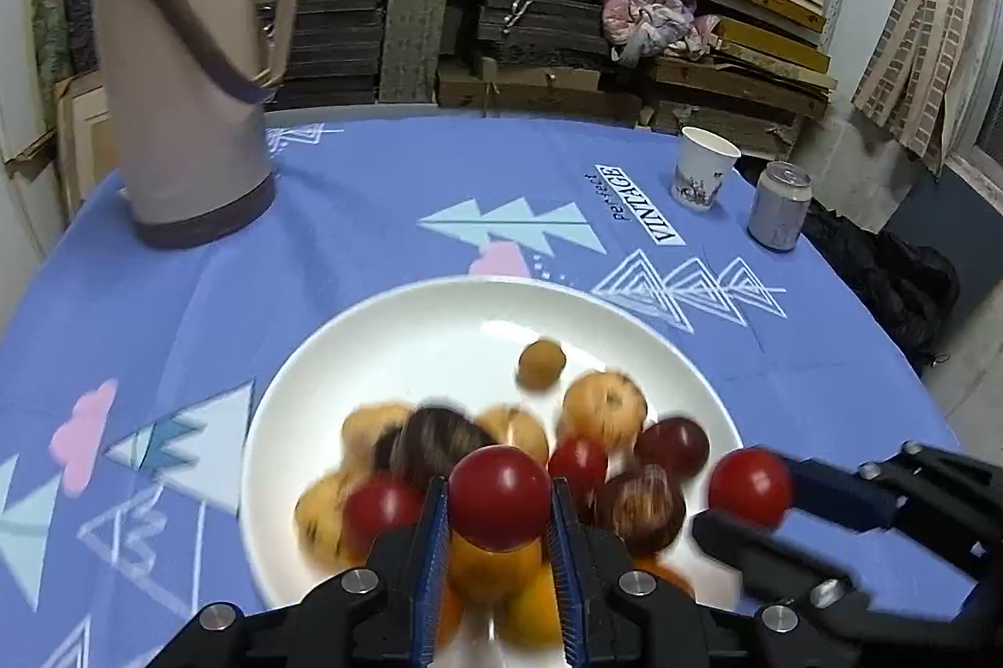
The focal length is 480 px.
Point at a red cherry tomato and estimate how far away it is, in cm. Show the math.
Pixel: (500, 497)
Opposite edges: (447, 499), (551, 499)
Size in pixels = 551 − 447 = 104 px
Real size ≈ 2.4 cm
Depth = focal length × real size ÷ size in pixels = 480 × 2.4 ÷ 104 = 11.1 cm
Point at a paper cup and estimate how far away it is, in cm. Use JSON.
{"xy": [705, 167], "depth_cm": 45.6}
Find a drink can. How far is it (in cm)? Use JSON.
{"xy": [776, 206], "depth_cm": 43.0}
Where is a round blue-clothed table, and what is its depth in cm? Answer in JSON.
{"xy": [359, 218], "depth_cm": 39.9}
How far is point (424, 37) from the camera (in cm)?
107.3
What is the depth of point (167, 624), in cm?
16.6
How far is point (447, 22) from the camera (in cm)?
131.6
